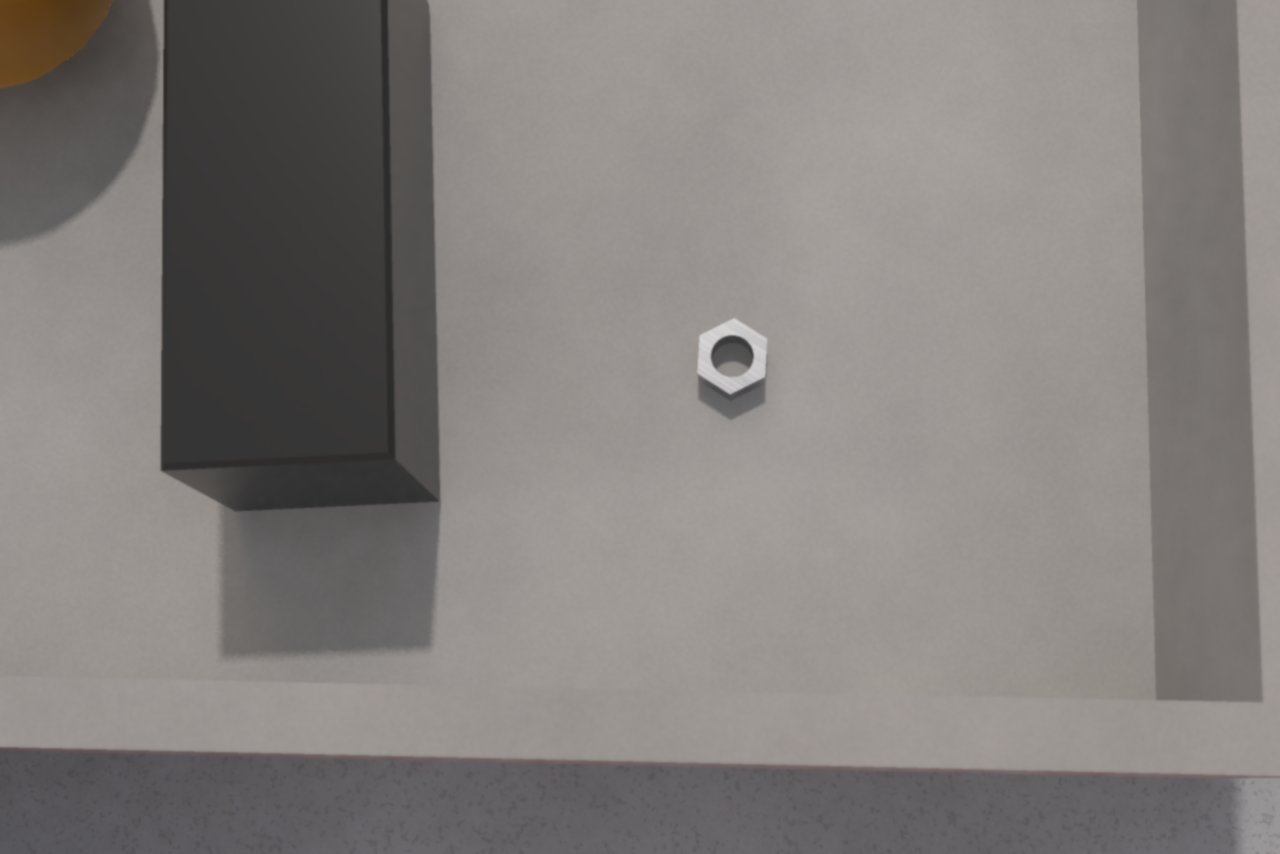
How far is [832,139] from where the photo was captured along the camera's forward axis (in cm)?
37.3

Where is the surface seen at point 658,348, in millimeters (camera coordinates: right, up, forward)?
(4, 15, 367)

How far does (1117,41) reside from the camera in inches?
14.70

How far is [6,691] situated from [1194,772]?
17.9cm

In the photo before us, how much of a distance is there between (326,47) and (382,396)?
0.207 ft

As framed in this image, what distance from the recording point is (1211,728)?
10.94 inches

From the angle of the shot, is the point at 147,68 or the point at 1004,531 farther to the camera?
the point at 147,68

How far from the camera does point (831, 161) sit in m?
0.372

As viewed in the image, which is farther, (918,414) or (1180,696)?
(918,414)

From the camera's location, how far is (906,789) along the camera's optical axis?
352mm

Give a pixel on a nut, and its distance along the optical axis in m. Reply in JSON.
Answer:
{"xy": [724, 337], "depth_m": 0.360}

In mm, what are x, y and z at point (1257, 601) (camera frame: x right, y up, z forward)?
(92, -26, 282)

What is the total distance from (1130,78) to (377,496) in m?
0.168

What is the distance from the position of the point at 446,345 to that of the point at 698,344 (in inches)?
1.94

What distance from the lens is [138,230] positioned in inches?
14.82

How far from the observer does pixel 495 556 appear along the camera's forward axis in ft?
1.183

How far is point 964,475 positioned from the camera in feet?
1.178

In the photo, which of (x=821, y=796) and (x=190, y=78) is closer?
(x=190, y=78)
